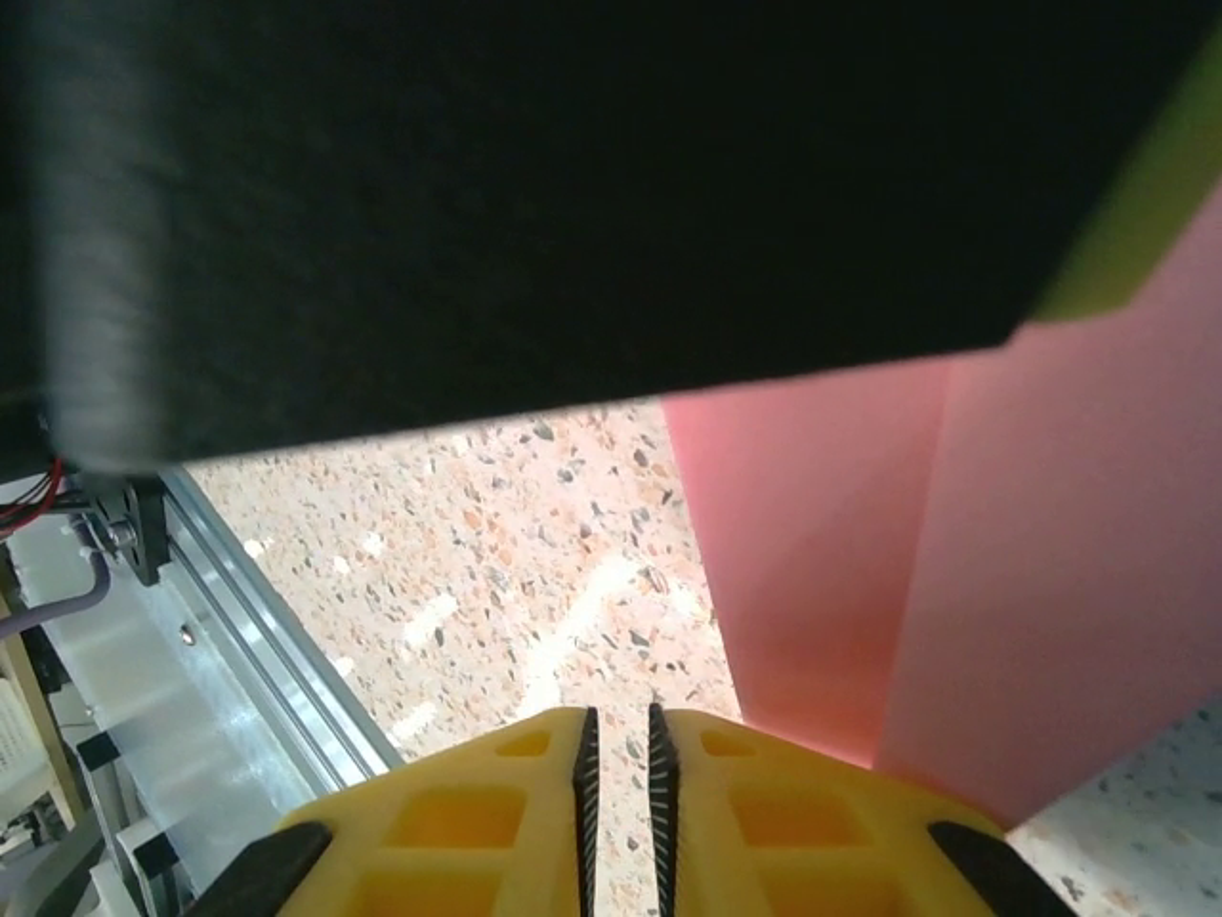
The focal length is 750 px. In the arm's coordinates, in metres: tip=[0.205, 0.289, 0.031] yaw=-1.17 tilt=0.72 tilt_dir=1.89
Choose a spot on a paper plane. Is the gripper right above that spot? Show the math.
Paper plane: pixel (991, 572)
Where the gripper would land: (726, 656)
Offset right in the picture: about 0.032 m
Offset up in the picture: about 0.028 m
Picture right, in the arm's axes = (cos(yaw), sin(yaw)) = (cos(-1.17), sin(-1.17)) = (0.390, -0.921)
Picture up, in the arm's axes = (-sin(yaw), cos(yaw)) = (0.921, 0.390)
Move = offset right * picture right + offset up * picture up = 0.032 * (0.390, -0.921) + 0.028 * (0.921, 0.390) = (0.038, -0.019) m
New position = tip + move = (0.205, 0.289) + (0.038, -0.019) = (0.243, 0.270) m
Length of the move = sqrt(0.038^2 + (-0.019)^2) = 0.042 m
Lined up (within 0.02 m)? 0.042 >= 0.02, so no
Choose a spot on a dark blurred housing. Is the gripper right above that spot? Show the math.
Dark blurred housing: pixel (575, 190)
Where the gripper would land: (726, 656)
Offset right in the picture: about 0.031 m (as if seen from straight overhead; perspective puts the point's pixel left of the landing spot)
Offset up in the picture: about 0.067 m
Picture right, in the arm's axes = (cos(yaw), sin(yaw)) = (cos(-1.17), sin(-1.17)) = (0.390, -0.921)
Picture up, in the arm's axes = (-sin(yaw), cos(yaw)) = (0.921, 0.390)
Move = offset right * picture right + offset up * picture up = 0.031 * (0.390, -0.921) + 0.067 * (0.921, 0.390) = (0.074, -0.002) m
New position = tip + move = (0.205, 0.289) + (0.074, -0.002) = (0.279, 0.287) m
Length of the move = sqrt(0.074^2 + (-0.002)^2) = 0.074 m
Lined up (within 0.02 m)? 0.074 >= 0.02, so no
